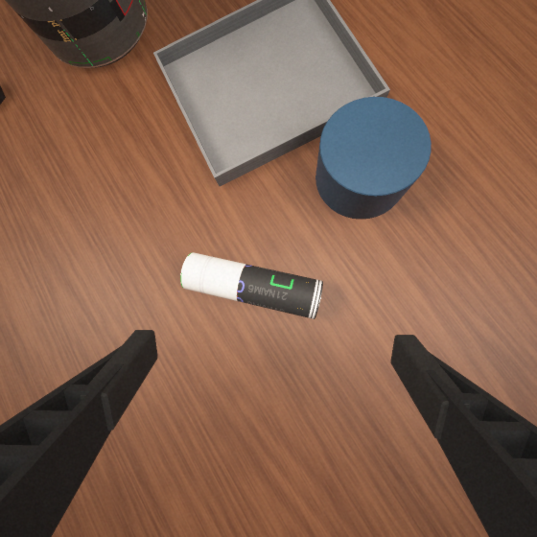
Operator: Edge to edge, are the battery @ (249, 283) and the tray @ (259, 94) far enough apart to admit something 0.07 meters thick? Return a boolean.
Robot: False
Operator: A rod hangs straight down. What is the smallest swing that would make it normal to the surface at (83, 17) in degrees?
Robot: 90 deg.
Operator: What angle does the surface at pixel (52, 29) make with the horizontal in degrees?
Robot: 90 deg.
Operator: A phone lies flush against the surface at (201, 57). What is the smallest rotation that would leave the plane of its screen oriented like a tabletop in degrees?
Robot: 0 deg.
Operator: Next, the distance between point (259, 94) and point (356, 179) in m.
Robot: 0.09 meters.
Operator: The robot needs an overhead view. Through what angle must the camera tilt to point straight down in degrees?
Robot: 11 deg.
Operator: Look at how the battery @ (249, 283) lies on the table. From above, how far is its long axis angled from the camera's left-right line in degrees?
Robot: 13 deg.
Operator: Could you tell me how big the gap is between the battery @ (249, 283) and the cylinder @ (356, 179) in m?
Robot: 0.04 meters.
